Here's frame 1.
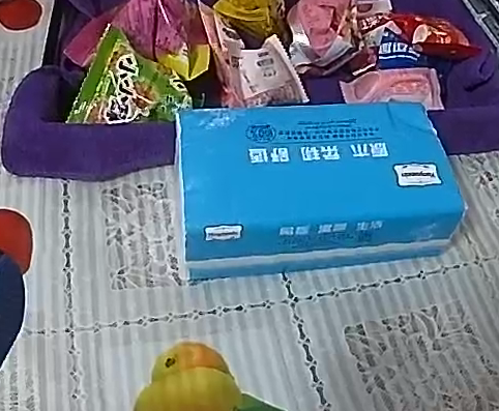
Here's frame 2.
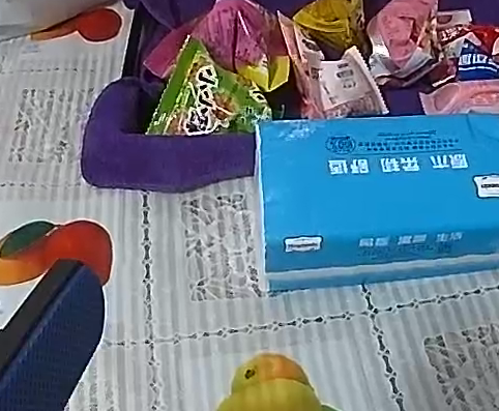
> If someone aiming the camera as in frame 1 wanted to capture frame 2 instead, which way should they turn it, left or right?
left
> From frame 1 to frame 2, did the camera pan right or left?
left
